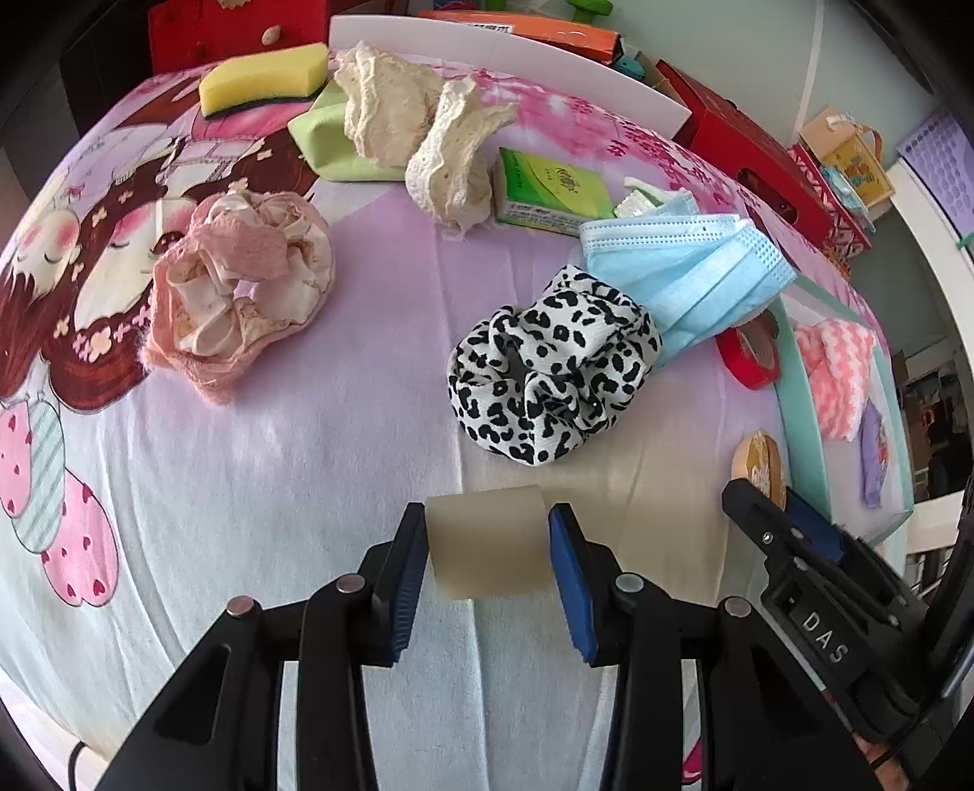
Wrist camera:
Question: Measured from the camera, what are the coordinates of the black-and-white leopard scrunchie along x right, y down, z forward? Please use centimetres.
Answer: (1.8, -1.3, 11.6)

Question: Determine the vector, in centimetres, from the camera's origin to the blue mask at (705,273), with components along x right, y down, z forward.
Answer: (9.4, -6.2, 13.1)

